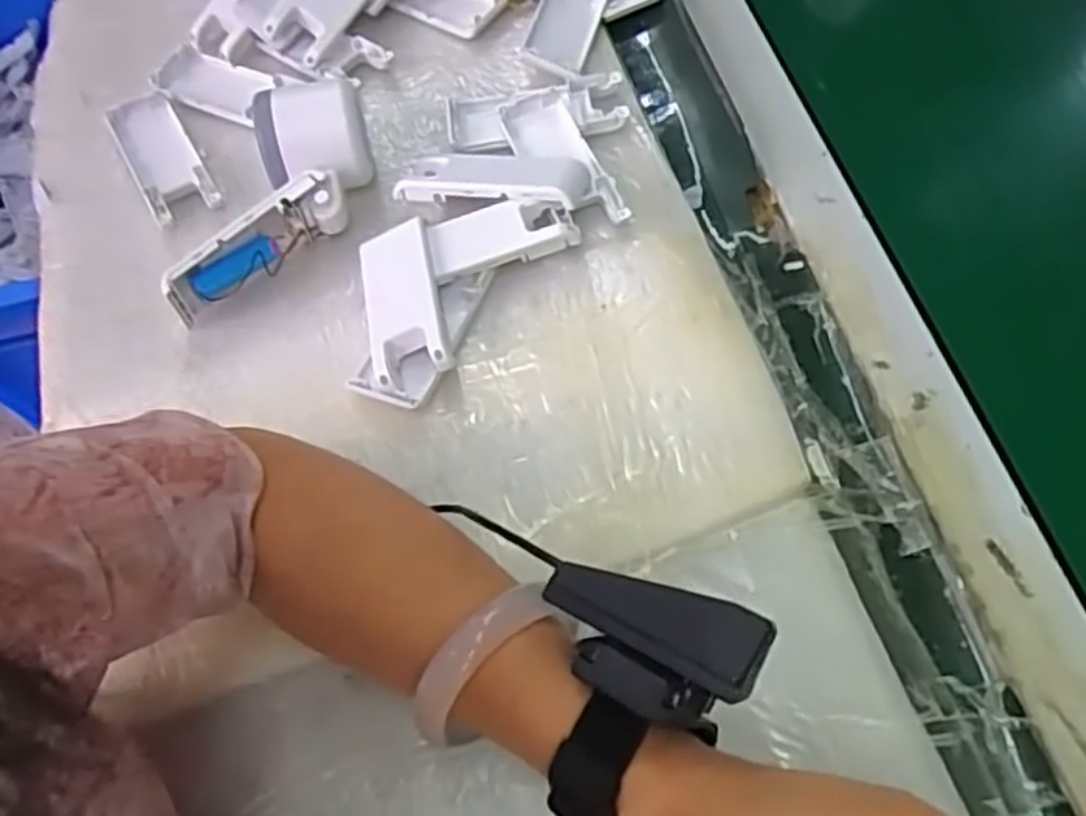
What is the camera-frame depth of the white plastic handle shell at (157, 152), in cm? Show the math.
Edge pixels: (152, 94), (213, 209)
True span across the view ≈ 7.8 cm
Span in the image = √((213 − 152)² + (209 − 94)²) = 130 px
Focal length ≈ 880 px
Distance from the camera = focal length × true span / span in the image = 880 × 7.8 / 130 = 52.8 cm
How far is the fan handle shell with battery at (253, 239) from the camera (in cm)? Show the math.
Edge pixels: (169, 304), (338, 181)
True span across the view ≈ 10.9 cm
Span in the image = √((338 − 169)² + (304 − 181)²) = 209 px
Distance from the camera = focal length × true span / span in the image = 880 × 10.9 / 209 = 45.9 cm
